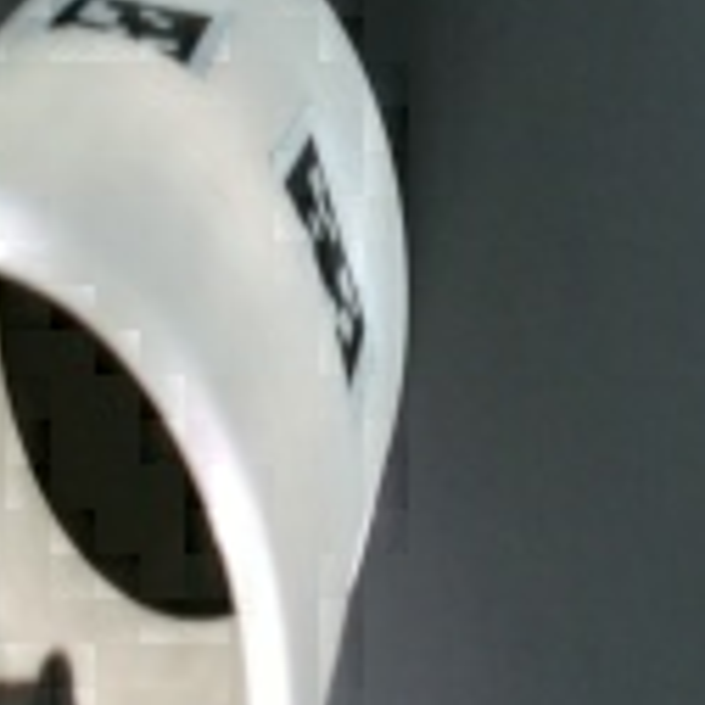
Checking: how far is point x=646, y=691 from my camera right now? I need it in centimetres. 19.7 cm
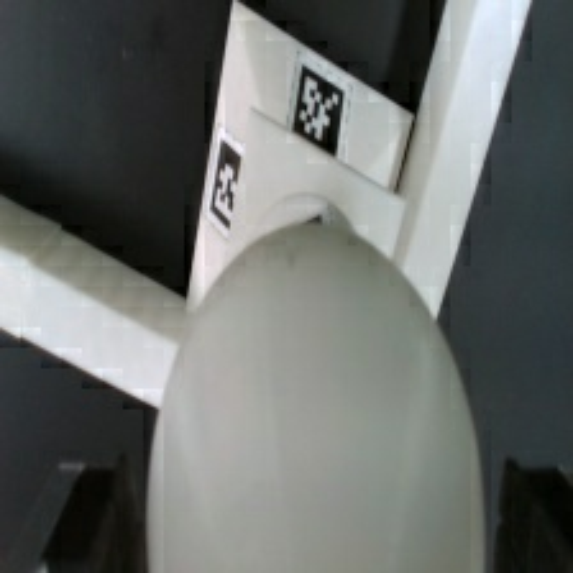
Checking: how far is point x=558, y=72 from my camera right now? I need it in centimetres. 19.6 cm
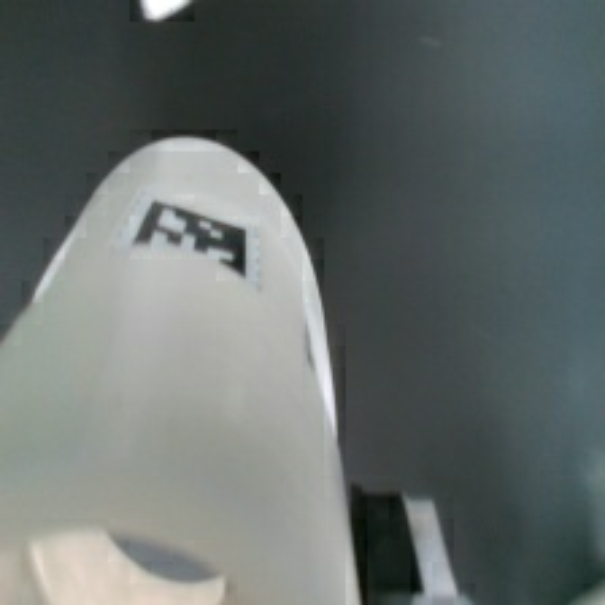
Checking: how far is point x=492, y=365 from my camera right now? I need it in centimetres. 20.0 cm
